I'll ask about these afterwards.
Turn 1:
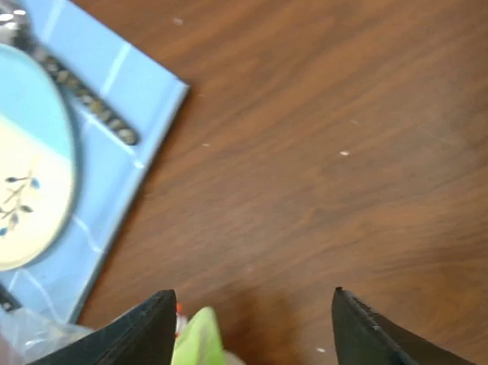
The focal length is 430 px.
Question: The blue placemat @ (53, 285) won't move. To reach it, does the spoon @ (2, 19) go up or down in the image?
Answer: Down

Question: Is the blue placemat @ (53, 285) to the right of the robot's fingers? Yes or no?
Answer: No

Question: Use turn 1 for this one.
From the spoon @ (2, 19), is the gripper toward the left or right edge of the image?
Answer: Right

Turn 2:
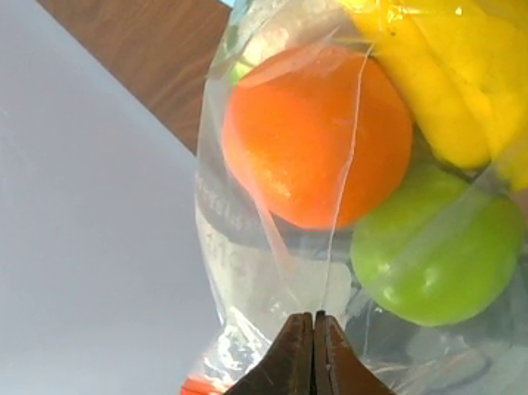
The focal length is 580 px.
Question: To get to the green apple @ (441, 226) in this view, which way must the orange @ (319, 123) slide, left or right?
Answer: Right

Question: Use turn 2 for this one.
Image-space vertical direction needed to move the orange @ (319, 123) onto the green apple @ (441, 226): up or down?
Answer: Down

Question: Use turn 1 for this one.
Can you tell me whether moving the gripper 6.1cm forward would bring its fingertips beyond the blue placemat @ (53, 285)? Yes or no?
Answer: No

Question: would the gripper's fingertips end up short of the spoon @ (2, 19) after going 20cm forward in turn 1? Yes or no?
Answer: Yes

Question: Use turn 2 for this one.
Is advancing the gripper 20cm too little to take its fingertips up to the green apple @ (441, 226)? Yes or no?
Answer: No

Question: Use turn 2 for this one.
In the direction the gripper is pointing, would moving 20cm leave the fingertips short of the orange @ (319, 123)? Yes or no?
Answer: No

